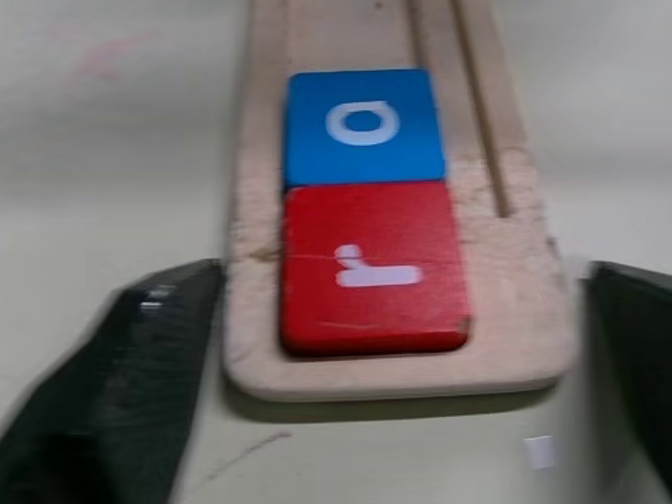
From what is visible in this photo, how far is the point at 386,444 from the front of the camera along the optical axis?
0.291 feet

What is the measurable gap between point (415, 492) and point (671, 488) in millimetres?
38

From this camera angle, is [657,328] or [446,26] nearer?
[657,328]

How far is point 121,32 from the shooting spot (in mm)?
140

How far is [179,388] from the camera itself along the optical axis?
0.085m

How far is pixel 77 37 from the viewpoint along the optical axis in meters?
0.140

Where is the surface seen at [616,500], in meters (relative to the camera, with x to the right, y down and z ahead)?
(0.045, 0.040, 0.084)

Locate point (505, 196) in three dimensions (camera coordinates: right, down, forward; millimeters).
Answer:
(32, -11, 101)

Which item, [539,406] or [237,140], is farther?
[237,140]

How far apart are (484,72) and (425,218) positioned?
45 mm

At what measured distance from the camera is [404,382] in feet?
0.279

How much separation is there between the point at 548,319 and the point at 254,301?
5.0cm

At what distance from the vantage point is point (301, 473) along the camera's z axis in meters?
0.087

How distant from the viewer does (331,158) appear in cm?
9.9

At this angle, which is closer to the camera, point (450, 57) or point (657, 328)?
point (657, 328)

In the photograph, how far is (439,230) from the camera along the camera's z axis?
92 millimetres

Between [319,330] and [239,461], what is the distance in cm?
2.6

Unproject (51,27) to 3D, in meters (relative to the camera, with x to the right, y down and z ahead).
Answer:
(-0.075, -0.059, 0.142)

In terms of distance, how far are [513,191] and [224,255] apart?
0.189ft

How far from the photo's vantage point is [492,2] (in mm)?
142

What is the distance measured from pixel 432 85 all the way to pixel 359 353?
58 mm
